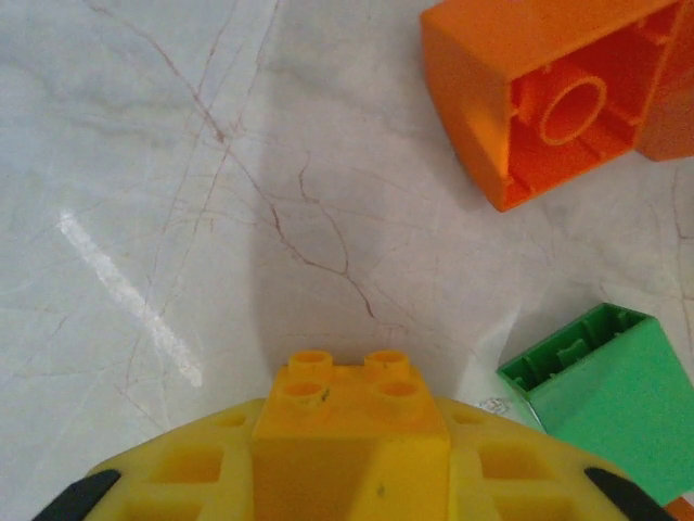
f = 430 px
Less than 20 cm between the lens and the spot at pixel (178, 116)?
yes

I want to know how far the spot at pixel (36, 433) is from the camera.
roughly 9.6 cm

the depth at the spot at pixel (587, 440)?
roughly 8.8 cm

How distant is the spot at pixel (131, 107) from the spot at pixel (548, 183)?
roughly 8.8 cm

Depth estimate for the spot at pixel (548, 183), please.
roughly 8.6 cm

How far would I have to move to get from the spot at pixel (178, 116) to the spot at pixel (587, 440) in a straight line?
roughly 11.0 cm

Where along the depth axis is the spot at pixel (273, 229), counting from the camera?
roughly 9.4 cm

